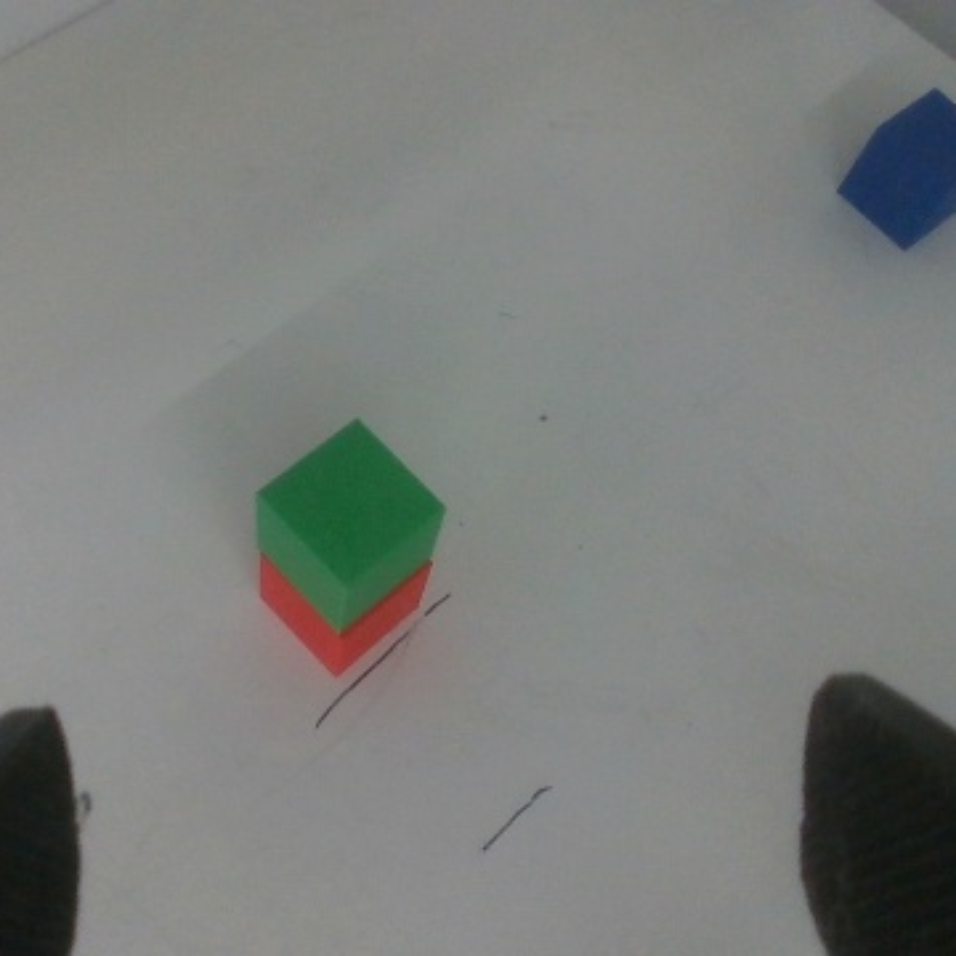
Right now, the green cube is 11.8 inches from the gripper tips.
